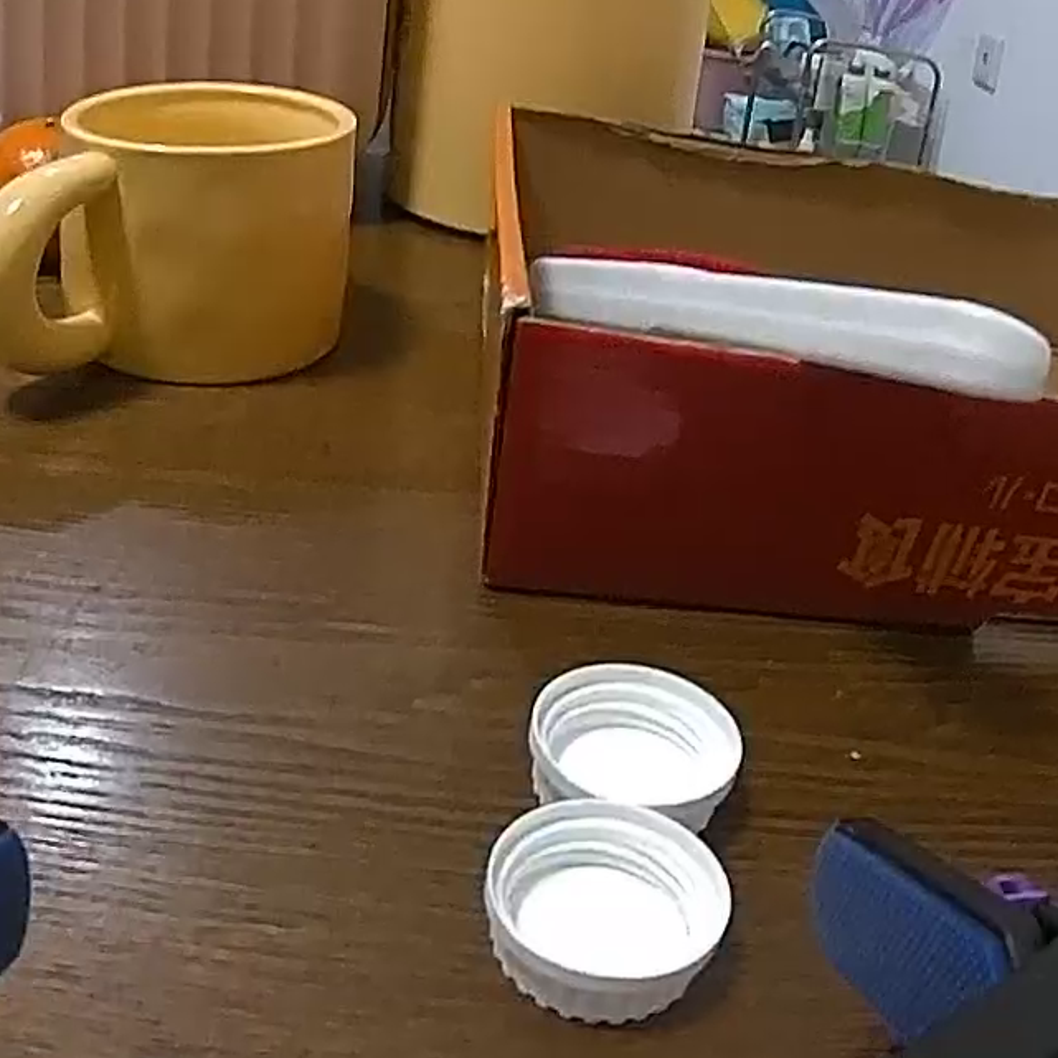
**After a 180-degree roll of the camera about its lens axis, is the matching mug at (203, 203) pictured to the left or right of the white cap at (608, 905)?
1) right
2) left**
1)

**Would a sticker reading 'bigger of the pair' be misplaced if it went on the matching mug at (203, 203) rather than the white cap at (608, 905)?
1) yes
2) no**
2)

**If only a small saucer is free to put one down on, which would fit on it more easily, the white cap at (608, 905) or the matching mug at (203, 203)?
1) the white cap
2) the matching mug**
1)

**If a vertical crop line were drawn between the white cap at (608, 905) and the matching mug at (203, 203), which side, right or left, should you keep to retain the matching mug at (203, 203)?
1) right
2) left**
2)

